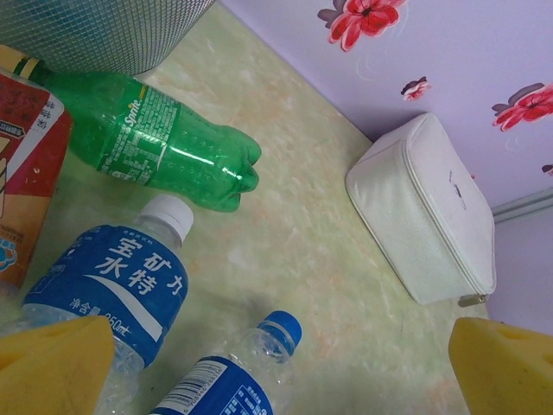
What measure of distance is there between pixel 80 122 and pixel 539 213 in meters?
0.889

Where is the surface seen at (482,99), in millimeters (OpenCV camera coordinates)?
(336, -175, 548)

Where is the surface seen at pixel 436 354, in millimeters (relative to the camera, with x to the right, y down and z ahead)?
(220, 201, 461)

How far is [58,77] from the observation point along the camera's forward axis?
0.628 ft

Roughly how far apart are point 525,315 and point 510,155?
0.329 m

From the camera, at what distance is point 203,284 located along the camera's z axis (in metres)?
0.247

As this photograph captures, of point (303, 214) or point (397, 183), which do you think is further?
point (397, 183)

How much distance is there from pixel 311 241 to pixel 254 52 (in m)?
0.245

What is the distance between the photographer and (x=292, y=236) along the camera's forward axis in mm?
338

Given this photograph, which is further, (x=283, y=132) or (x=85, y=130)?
(x=283, y=132)

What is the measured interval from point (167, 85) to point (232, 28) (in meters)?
0.158

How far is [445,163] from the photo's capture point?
0.501 meters

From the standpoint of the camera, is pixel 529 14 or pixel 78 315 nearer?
pixel 78 315

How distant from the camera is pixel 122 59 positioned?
0.226 m

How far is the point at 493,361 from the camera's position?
76 millimetres

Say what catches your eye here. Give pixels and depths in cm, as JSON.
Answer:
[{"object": "white-capped bottle", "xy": [113, 290], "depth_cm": 14.2}, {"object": "blue-capped bottle", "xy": [234, 380], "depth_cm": 17.9}, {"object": "orange-red labelled bottle", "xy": [22, 173], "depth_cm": 14.1}]

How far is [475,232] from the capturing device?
47.8cm

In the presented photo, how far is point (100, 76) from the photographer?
0.198 meters
